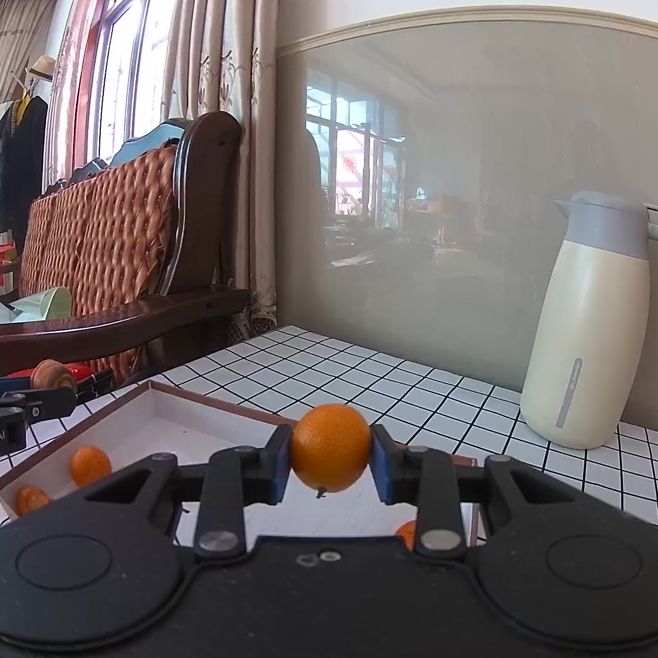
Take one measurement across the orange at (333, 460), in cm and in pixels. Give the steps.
Real span ≈ 3.2 cm
Edges: (321, 405), (341, 491)
Apparent span = √((341 - 321)² + (491 - 405)²) = 88 px
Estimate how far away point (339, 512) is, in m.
0.28
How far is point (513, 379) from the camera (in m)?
0.52
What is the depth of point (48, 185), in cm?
145.9
